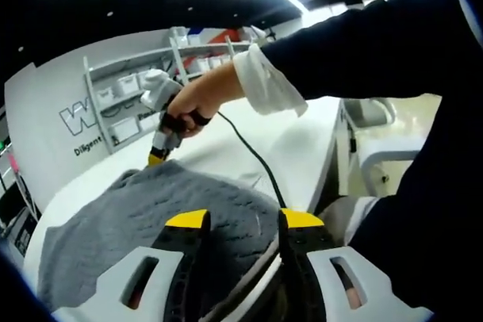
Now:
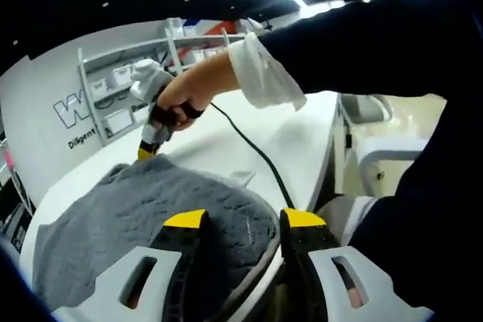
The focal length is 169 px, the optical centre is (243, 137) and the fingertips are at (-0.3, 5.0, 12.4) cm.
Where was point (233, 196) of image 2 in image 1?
[242, 196]
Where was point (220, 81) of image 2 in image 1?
[226, 90]
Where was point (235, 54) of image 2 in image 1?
[240, 65]
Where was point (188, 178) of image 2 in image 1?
[199, 180]
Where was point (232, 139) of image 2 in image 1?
[237, 147]
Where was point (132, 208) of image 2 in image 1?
[145, 208]
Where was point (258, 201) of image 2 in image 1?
[266, 200]
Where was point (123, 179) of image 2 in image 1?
[134, 183]
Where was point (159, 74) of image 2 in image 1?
[168, 84]
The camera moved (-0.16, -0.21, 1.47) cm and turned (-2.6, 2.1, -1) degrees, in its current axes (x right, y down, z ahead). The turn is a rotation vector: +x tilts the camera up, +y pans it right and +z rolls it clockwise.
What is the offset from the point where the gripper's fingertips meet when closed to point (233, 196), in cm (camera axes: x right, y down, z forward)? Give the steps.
In image 1: (242, 196)
Lens distortion: small
Without the rotation = (242, 196) rotated by (2.6, -2.1, 1) degrees = (235, 187)
Disparity in y = 187 - 196 = -9 px, too small to triangulate
Depth ~ 14.4 cm
Right of the camera ~ -0.9 cm
Down from the camera ~ 5.3 cm
From the fingertips = (right, down, depth) - fingertips = (-0.9, 5.3, 14.4) - (-0.3, 5.0, 12.4) = (-0.6, 0.3, 2.0) cm
Between the fingers? no
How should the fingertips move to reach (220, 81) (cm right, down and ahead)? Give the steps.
In image 1: (226, 90)
Lens distortion: small
Without the rotation = (226, 90) rotated by (2.6, -2.1, 1) degrees = (220, 81)
Disparity in x = 220 - 220 = 0 px, too small to triangulate
Depth ~ 23.1 cm
Right of the camera ~ -3.3 cm
Down from the camera ~ -8.0 cm
From the fingertips = (right, down, depth) - fingertips = (-3.3, -8.0, 23.1) - (-0.3, 5.0, 12.4) = (-3.0, -13.0, 10.7) cm
Between the fingers? no
